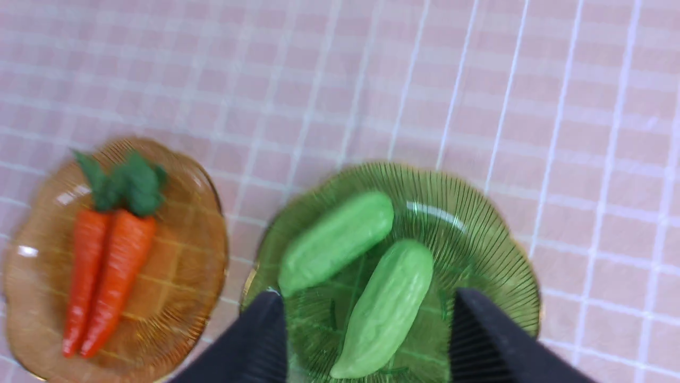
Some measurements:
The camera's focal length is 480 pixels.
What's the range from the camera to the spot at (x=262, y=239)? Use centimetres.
40.3 centimeters
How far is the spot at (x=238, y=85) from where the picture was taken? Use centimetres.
47.4 centimeters
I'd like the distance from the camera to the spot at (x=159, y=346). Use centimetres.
42.9 centimeters
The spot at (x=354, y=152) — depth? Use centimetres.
43.1 centimeters
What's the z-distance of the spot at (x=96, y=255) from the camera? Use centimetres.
43.5 centimeters
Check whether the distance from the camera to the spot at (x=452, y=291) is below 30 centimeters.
no
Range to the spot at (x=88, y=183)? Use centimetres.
46.4 centimeters
